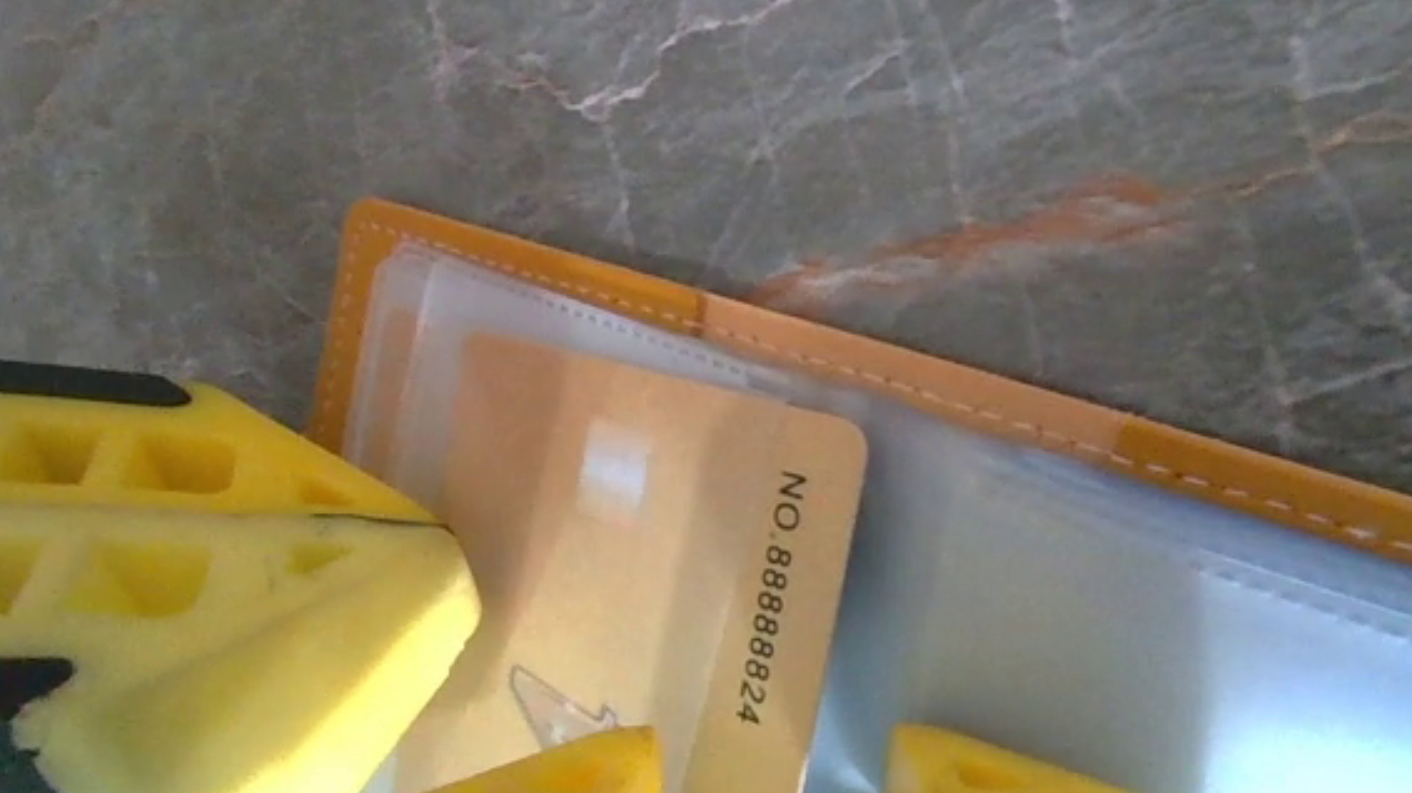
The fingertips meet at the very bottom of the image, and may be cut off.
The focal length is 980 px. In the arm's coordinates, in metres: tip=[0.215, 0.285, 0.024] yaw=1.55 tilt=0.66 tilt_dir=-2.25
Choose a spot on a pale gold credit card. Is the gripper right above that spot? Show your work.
Pale gold credit card: pixel (652, 524)
Spot straight below the gripper: (779, 772)
Gap right in the image ≈ -0.016 m
Gap up in the image ≈ 0.023 m
Image right, in the arm's axes = (cos(yaw), sin(yaw)) = (cos(1.55), sin(1.55)) = (0.021, 1.000)
Image up, in the arm's axes = (-sin(yaw), cos(yaw)) = (-1.000, 0.021)
Move = gap right × image right + gap up × image up = -0.016 × (0.021, 1.000) + 0.023 × (-1.000, 0.021) = (-0.023, -0.016) m
New position = tip + move = (0.215, 0.285) + (-0.023, -0.016) = (0.192, 0.269) m
Length of the move = √((-0.023)² + (-0.016)²) = 0.028 m
Lined up (within 0.02 m)? 0.028 ≥ 0.02, so no
